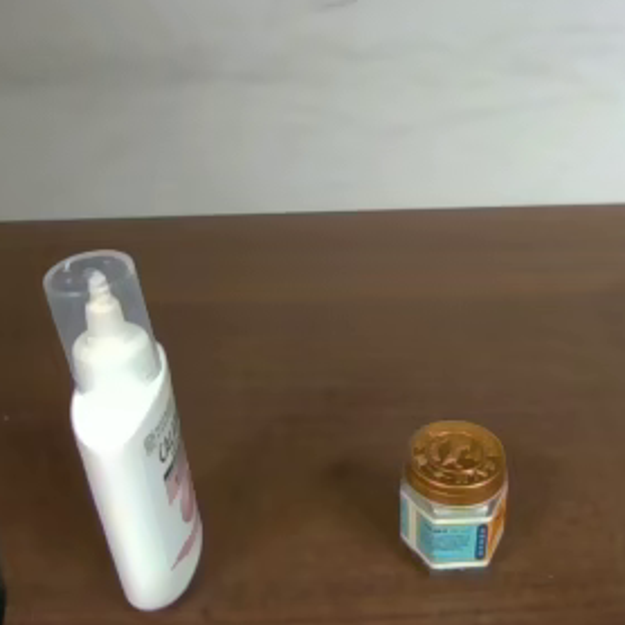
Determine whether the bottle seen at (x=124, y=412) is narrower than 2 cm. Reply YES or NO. NO
